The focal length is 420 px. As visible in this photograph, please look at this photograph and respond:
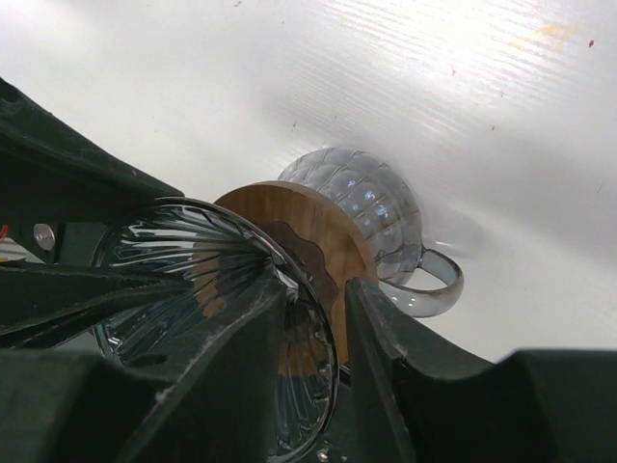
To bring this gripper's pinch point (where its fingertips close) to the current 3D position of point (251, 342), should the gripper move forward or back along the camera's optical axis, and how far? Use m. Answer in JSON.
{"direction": "back", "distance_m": 0.049}

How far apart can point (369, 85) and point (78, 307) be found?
0.683ft

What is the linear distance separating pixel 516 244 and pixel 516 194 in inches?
1.24

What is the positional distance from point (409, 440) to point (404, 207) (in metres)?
0.200

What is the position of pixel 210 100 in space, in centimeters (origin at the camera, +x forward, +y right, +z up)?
(31.3, -7.3, 9.8)

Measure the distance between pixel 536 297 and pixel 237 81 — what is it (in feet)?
0.815

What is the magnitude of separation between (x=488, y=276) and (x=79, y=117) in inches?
14.28

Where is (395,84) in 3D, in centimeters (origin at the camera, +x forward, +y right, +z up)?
(25.5, 5.4, 9.1)

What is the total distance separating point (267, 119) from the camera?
298mm

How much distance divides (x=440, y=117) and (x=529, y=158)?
5.7cm

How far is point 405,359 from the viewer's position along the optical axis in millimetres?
73

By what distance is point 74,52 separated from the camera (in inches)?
14.00

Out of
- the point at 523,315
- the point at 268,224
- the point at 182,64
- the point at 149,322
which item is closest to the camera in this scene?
the point at 149,322

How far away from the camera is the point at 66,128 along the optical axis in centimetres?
13.3

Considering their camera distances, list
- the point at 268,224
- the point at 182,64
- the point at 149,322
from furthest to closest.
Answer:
the point at 182,64 → the point at 268,224 → the point at 149,322

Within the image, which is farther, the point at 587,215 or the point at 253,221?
the point at 587,215

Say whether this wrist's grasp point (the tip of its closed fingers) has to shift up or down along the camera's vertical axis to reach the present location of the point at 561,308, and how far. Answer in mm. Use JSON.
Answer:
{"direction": "down", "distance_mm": 30}

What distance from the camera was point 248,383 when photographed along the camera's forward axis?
9.8 cm

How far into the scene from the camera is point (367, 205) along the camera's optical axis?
8.65 inches

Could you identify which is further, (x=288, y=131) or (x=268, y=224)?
(x=288, y=131)

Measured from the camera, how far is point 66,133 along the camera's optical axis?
132 mm

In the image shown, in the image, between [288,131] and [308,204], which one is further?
[288,131]

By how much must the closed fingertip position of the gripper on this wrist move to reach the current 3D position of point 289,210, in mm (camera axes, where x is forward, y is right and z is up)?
(37, -10, 27)

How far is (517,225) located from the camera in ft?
0.814

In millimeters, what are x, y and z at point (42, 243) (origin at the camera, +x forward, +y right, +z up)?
(438, -276, -12)

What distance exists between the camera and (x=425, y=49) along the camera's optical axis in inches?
9.53

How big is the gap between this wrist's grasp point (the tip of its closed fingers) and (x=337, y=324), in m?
0.049
